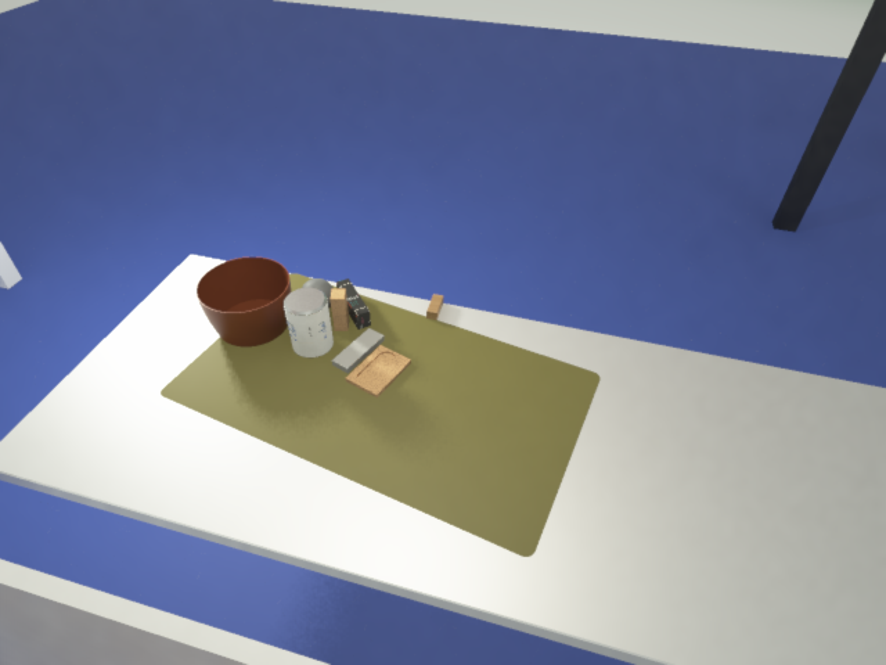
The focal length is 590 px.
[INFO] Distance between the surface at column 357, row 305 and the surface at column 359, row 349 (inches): 3.9 inches
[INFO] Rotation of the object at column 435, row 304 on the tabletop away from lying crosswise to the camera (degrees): 77 deg
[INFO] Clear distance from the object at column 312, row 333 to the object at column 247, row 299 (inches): 0.7 inches
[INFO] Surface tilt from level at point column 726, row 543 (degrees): 0 deg
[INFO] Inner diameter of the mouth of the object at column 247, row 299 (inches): 6.3 inches
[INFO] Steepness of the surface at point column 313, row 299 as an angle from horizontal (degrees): 1 deg
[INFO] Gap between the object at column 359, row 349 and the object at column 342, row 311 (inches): 1.4 inches
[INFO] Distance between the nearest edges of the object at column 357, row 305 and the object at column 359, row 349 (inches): 0.7 inches
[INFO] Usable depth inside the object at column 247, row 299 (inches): 3.7 inches
